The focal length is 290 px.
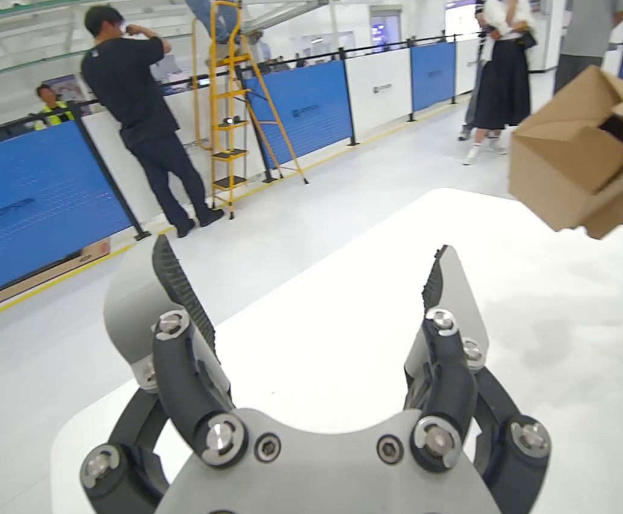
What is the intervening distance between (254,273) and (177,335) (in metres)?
1.78

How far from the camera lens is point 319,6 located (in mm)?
4754

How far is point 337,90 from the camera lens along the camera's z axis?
3392mm

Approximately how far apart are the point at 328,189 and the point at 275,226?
28.59 inches

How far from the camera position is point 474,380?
2.91 inches

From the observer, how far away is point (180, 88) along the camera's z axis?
2555 millimetres

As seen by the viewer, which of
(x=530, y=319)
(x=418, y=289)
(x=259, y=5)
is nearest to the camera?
(x=530, y=319)

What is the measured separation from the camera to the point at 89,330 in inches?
66.20

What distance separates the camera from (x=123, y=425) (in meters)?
0.08

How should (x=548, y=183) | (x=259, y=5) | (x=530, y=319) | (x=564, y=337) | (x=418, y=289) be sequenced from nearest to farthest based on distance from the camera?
(x=548, y=183) < (x=564, y=337) < (x=530, y=319) < (x=418, y=289) < (x=259, y=5)

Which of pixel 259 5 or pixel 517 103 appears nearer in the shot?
pixel 517 103

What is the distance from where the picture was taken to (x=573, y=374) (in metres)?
0.33

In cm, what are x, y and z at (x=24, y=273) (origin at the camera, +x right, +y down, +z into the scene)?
(-226.2, 13.1, 224.4)

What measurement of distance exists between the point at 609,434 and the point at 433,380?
37.8cm

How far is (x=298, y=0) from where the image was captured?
469.6 cm

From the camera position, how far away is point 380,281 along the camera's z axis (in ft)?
1.78

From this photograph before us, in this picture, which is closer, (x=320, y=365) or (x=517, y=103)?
(x=320, y=365)

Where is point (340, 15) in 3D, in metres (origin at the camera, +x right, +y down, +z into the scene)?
(0.495, -4.230, 4.765)

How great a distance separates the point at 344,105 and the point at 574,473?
389.6 cm

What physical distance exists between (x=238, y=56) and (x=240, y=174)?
988 millimetres

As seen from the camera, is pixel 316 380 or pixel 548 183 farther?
pixel 316 380

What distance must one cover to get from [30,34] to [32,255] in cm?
365.6

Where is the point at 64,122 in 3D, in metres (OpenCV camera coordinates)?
(-1.833, -0.992, 2.076)
